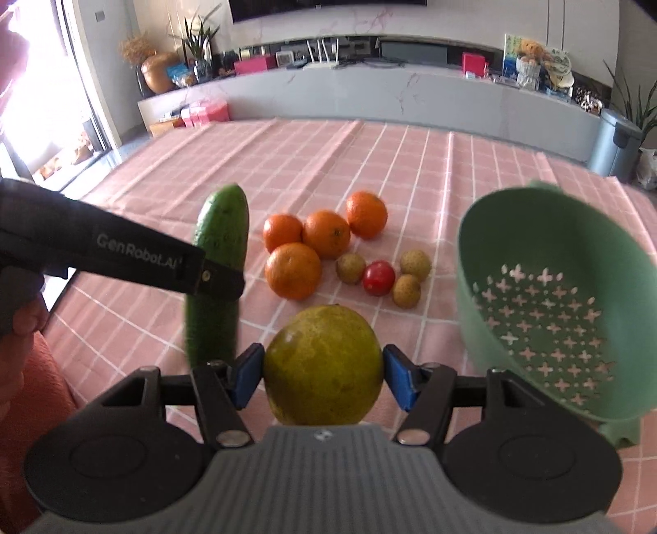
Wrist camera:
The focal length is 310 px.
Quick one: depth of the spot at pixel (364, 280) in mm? ~250 millimetres
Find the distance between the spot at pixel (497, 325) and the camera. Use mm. ~222 millimetres
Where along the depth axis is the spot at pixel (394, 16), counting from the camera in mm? ~1246 millimetres
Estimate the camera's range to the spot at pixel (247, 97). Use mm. ~1710 millimetres
